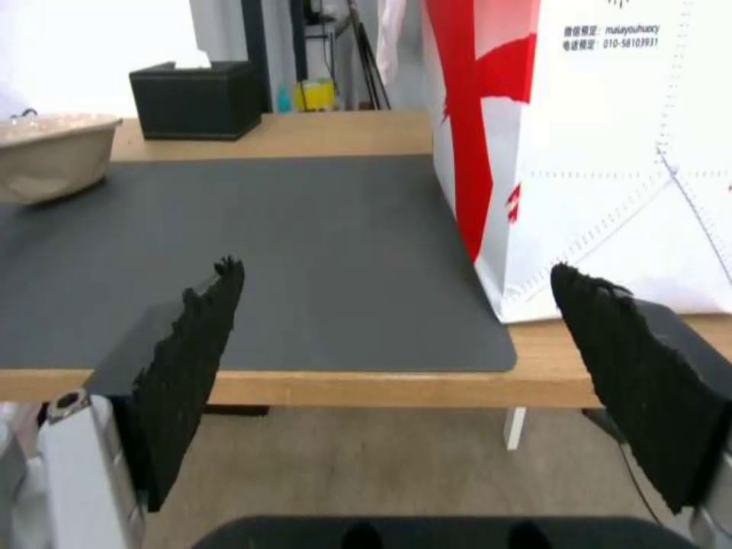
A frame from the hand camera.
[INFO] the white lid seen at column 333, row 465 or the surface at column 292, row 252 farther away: No white lid in this image
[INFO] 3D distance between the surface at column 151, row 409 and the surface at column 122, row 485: 0.5 in
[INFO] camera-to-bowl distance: 17.9 in
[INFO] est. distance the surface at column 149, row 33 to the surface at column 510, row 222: 34.4 in
